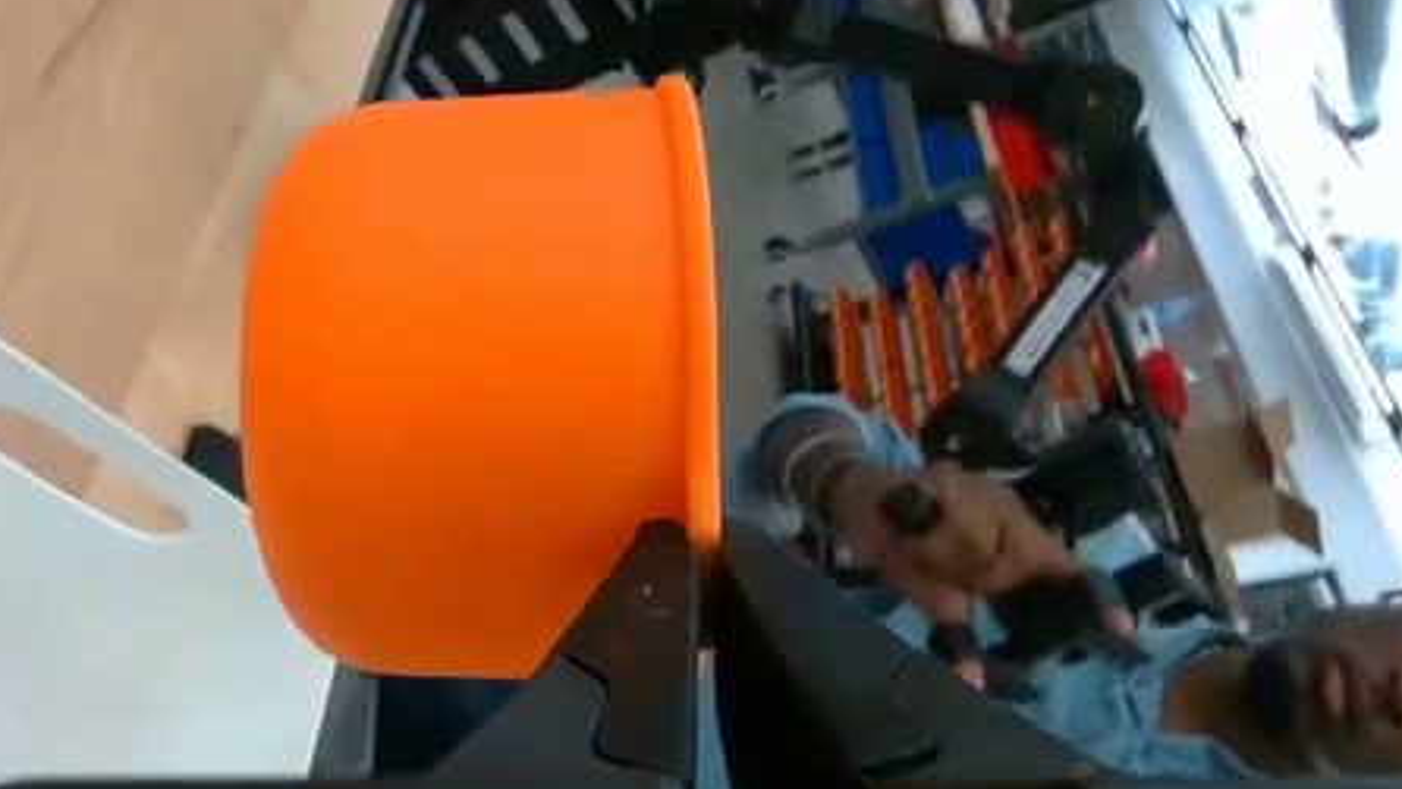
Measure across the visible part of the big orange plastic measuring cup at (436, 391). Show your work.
True span: about 5.2 cm
Edges: (244, 410), (716, 365)
Span in pixels = sqrt((716 - 244)^2 + (410 - 365)^2) = 474 px
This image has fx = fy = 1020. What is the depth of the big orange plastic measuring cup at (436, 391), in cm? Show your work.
Depth = focal length * true span / span in pixels = 1020 * 5.2 / 474 = 11.2 cm
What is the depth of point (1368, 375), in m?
4.220
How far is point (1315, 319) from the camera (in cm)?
439.4
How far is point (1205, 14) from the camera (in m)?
4.688
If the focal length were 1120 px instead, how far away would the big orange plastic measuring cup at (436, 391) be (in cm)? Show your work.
Depth = focal length * true span / span in pixels = 1120 * 5.2 / 474 = 12.3 cm
